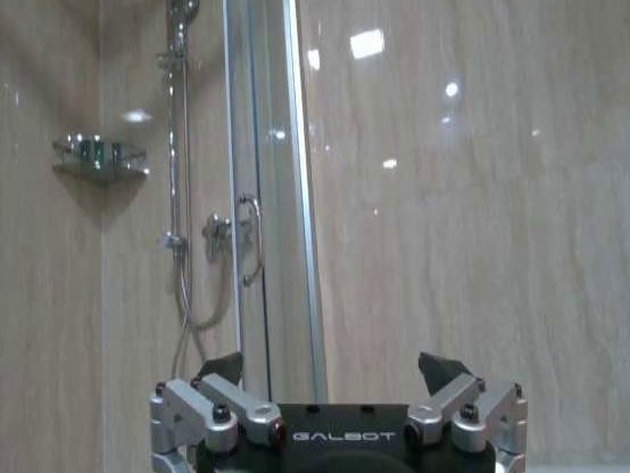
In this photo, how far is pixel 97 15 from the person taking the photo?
1559mm

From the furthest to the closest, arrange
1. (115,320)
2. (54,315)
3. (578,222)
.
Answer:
1. (115,320)
2. (54,315)
3. (578,222)

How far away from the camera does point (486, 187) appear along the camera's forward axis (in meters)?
1.147

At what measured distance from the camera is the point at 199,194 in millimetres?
1376

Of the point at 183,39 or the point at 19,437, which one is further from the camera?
the point at 183,39

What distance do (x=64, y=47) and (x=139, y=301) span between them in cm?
77.3

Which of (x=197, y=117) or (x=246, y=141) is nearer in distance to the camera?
(x=246, y=141)

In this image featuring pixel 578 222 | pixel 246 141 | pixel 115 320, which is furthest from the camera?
pixel 115 320

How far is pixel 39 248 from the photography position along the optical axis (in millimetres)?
1206

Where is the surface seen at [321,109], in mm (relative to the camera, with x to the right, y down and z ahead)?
(20, -332, 1292)

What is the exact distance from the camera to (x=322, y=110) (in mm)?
1291

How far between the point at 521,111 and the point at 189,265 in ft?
3.857

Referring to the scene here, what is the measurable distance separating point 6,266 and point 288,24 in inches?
41.71

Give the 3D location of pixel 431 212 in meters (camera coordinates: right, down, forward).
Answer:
(0.369, -0.059, 1.177)

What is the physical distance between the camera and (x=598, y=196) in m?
1.074

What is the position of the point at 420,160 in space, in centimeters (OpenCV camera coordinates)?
(33.9, -18.4, 120.0)

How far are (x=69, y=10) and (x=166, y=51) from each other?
379 millimetres

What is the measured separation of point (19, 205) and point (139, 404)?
0.635 m

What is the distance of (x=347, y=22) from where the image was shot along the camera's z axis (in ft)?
4.264

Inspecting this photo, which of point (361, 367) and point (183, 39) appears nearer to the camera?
point (361, 367)

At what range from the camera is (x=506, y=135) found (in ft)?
3.762

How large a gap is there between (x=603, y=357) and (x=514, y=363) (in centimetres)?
23.0

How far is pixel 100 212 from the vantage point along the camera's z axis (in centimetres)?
145.8
